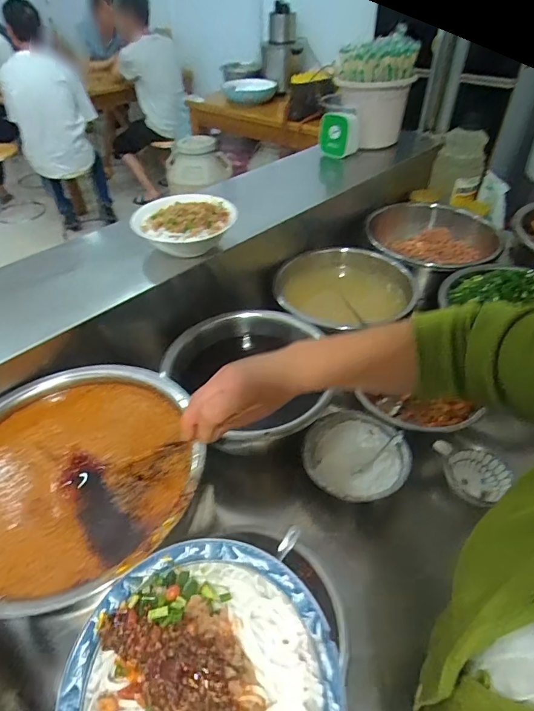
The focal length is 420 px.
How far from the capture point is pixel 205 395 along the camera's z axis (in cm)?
41.7

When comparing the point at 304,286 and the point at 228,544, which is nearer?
the point at 228,544

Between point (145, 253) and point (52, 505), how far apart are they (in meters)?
0.419

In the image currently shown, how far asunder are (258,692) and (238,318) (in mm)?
553

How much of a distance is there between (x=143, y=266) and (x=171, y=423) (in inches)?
11.91

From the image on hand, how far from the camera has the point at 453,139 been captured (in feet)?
3.190

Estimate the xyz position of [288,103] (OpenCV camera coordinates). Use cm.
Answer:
(9.4, -110.4, 184.2)

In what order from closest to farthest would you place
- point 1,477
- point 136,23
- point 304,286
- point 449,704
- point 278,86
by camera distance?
point 449,704
point 1,477
point 304,286
point 136,23
point 278,86

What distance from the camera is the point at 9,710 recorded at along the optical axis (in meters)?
0.388

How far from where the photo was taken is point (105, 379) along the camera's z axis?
0.596m

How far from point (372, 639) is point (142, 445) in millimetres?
341

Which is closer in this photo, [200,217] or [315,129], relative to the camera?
[200,217]

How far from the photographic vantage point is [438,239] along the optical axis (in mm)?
1025

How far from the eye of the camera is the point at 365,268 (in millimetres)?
884

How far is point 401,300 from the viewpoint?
31.96 inches

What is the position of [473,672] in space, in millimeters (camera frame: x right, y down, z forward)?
(122, 188, 250)

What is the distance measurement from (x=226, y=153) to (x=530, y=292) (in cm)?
197.1

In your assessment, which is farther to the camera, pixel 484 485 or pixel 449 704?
pixel 484 485

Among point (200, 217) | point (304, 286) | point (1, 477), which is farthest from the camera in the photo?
point (304, 286)

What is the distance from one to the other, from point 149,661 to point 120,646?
2.8 cm

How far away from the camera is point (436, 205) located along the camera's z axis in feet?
3.193

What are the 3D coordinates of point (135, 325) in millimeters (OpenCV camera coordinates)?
(-232, -53, 744)

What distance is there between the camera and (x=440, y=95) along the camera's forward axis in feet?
3.508
